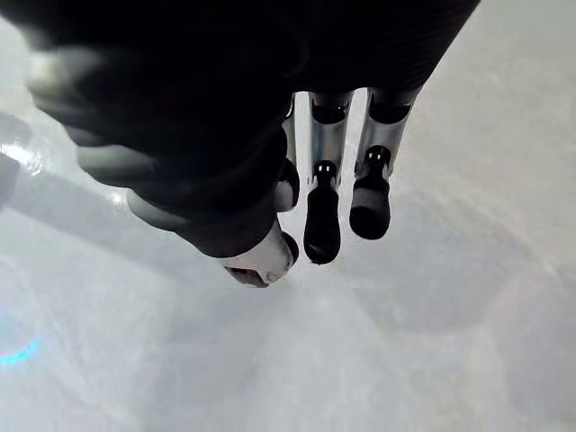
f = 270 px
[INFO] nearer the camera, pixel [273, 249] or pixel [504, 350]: pixel [273, 249]
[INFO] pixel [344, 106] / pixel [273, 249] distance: 7.6 centimetres
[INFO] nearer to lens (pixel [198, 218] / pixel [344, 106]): pixel [198, 218]
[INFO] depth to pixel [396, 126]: 12.0 centimetres
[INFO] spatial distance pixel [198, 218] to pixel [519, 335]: 23.1 centimetres
